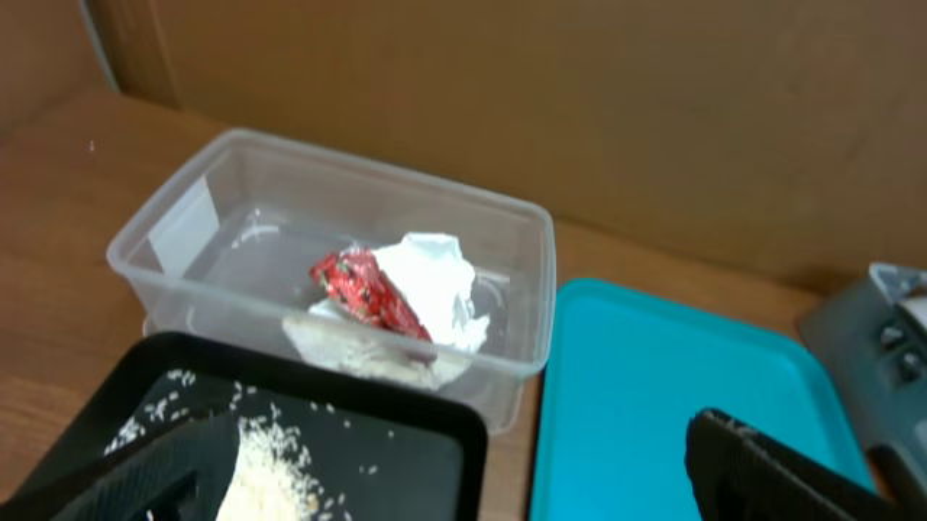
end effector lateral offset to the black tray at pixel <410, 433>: left 44 mm
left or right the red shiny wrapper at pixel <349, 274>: left
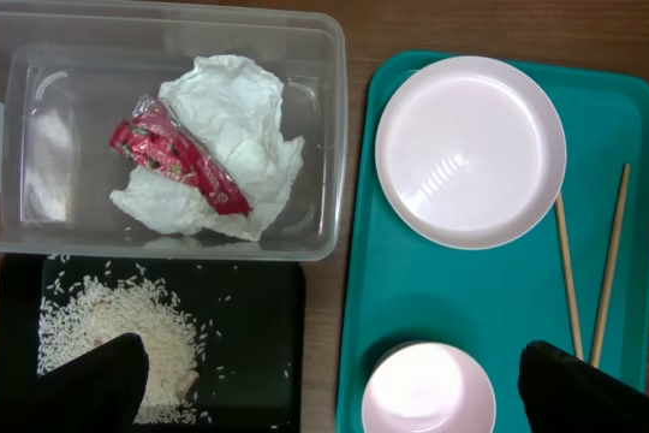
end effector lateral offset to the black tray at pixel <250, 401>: left 83 mm
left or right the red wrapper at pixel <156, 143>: left
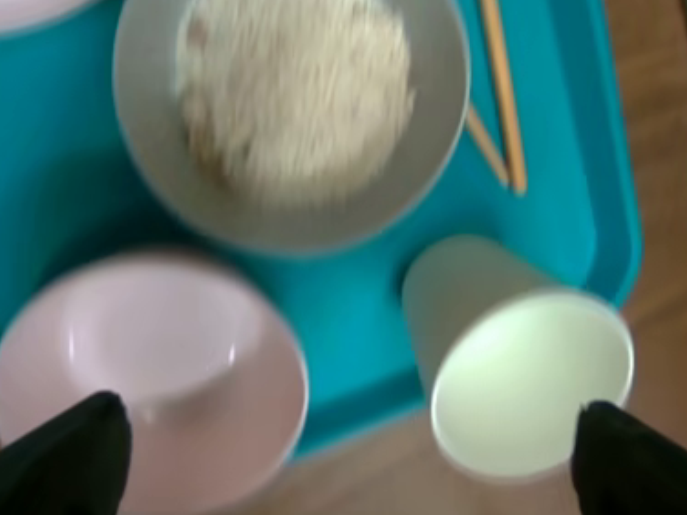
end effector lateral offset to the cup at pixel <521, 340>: right 58 mm
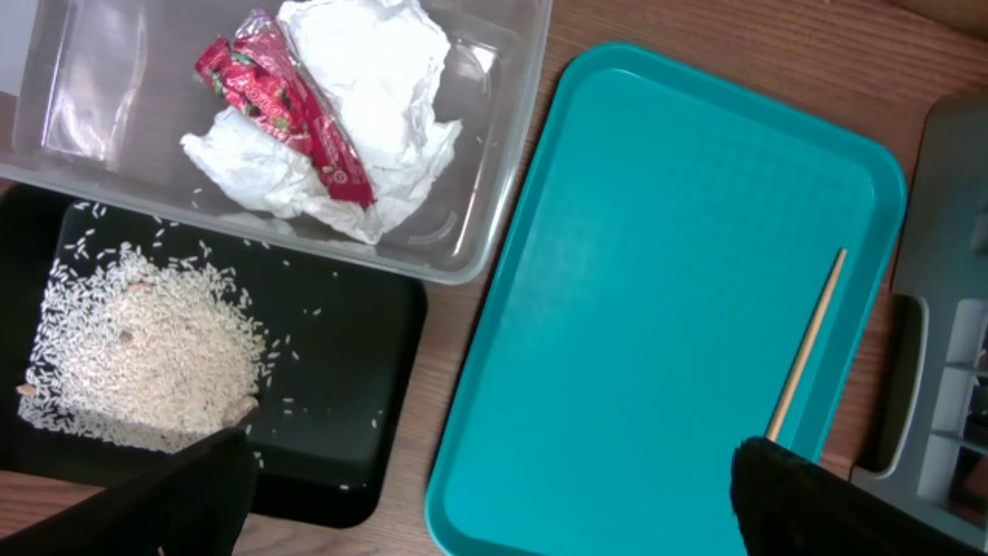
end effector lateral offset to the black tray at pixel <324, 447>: left 128 mm
